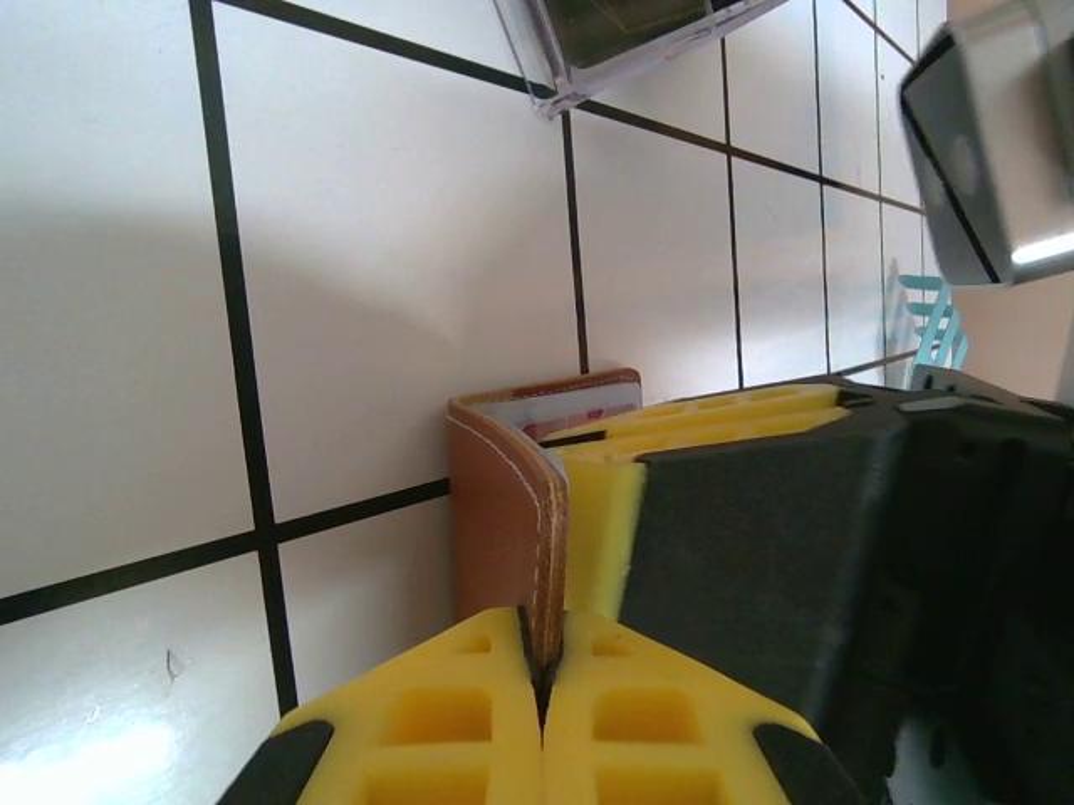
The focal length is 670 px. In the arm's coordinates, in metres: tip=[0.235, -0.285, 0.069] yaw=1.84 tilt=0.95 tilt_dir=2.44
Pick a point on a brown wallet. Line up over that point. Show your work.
Brown wallet: at (509, 490)
Where the gripper would land: (316, 577)
Gap right in the picture ≈ 0.008 m
Gap up in the picture ≈ 0.021 m
Picture right, in the arm's axes = (cos(yaw), sin(yaw)) = (cos(1.84), sin(1.84)) = (-0.266, 0.964)
Picture up, in the arm's axes = (-sin(yaw), cos(yaw)) = (-0.964, -0.266)
Move = gap right * picture right + gap up * picture up = 0.008 * (-0.266, 0.964) + 0.021 * (-0.964, -0.266) = (-0.022, 0.002) m
Target = tip + move = (0.235, -0.285) + (-0.022, 0.002) = (0.213, -0.283) m
Length of the move = sqrt((-0.022)^2 + 0.002^2) = 0.022 m
Lined up before the move (within 0.02 m)? 0.022 >= 0.02, so no
